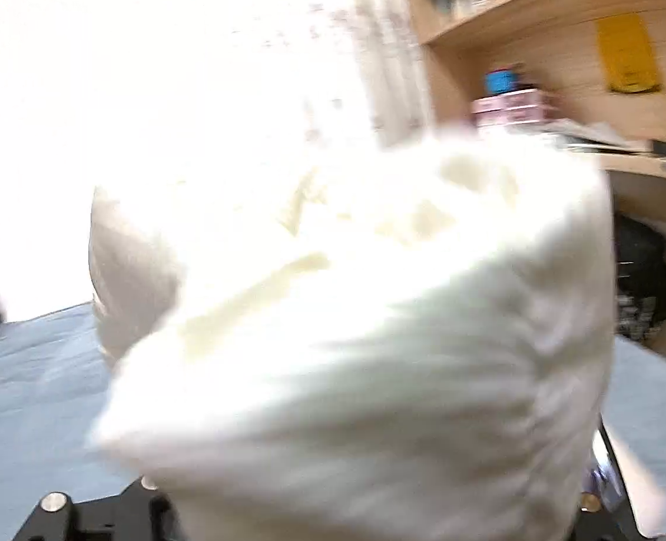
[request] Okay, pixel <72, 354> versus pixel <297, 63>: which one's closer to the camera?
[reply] pixel <72, 354>
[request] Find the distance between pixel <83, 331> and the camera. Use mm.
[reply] 732
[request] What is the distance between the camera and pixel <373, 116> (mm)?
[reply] 1222
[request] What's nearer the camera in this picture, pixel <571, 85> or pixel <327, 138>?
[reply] pixel <571, 85>
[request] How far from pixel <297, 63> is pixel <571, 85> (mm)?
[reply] 928
